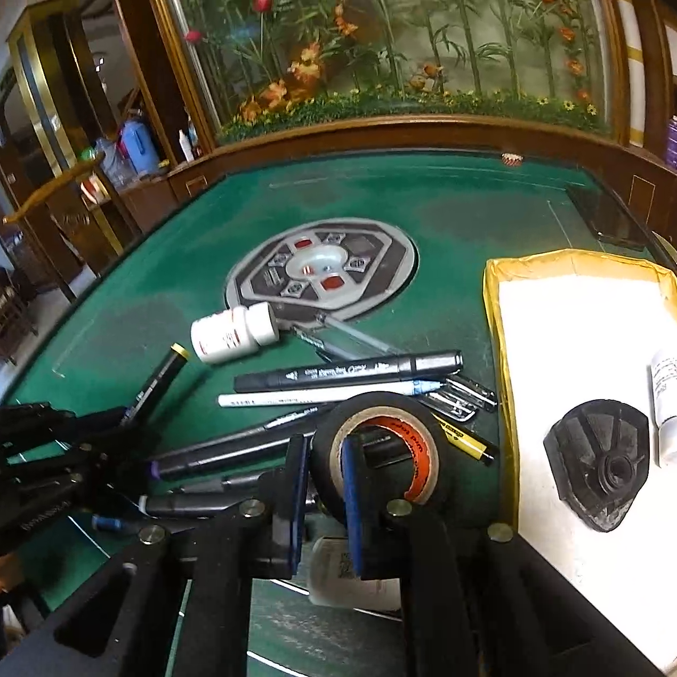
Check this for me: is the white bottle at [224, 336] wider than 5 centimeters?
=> no
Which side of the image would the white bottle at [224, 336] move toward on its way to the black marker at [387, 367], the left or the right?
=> right
